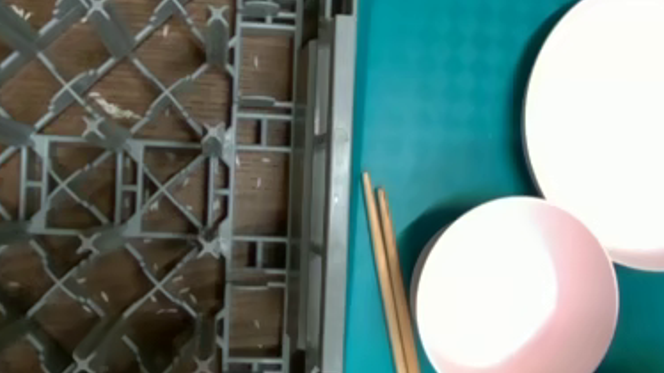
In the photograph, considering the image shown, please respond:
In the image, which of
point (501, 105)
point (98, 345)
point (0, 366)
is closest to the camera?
point (98, 345)

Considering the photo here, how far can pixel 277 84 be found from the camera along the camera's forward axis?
1.131 ft

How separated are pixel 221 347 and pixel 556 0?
0.308 metres

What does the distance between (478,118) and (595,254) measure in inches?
4.24

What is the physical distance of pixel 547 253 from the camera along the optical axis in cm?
35.6

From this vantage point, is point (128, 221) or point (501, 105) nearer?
point (128, 221)

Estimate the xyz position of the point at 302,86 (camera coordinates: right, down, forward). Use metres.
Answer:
(-0.017, -0.055, 0.316)

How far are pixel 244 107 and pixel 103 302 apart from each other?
5.47 inches

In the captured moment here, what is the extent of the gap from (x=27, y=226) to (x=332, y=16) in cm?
20.1

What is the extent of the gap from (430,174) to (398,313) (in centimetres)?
8.9

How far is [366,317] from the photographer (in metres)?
0.357

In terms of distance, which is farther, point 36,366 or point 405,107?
point 405,107

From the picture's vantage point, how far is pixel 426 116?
371 mm

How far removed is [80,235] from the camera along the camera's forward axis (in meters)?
0.314

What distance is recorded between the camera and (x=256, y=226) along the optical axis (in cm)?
33.9

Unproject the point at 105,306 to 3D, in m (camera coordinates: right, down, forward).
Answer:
(-0.130, 0.069, 0.320)

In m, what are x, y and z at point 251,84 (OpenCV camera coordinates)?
(-0.048, -0.060, 0.342)

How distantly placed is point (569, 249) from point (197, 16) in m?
0.257

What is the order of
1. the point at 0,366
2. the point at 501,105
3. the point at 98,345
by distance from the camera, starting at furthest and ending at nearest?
the point at 501,105
the point at 0,366
the point at 98,345

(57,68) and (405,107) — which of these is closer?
(57,68)

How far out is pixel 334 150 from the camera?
0.854ft

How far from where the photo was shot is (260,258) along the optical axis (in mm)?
336

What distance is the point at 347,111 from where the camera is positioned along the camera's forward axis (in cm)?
26.3
